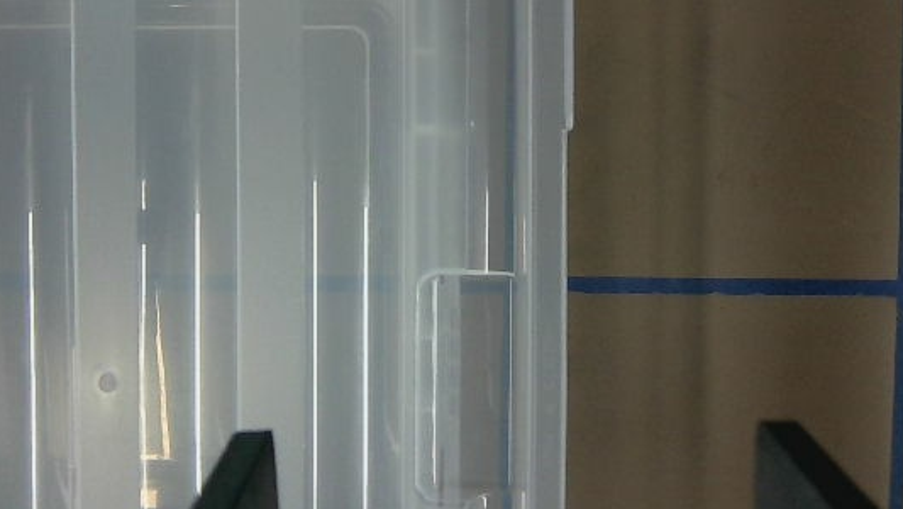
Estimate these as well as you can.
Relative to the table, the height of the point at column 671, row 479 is 0.0cm.
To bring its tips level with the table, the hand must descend 31.3cm.
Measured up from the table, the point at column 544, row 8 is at 17.3cm.
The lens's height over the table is 47.1cm.
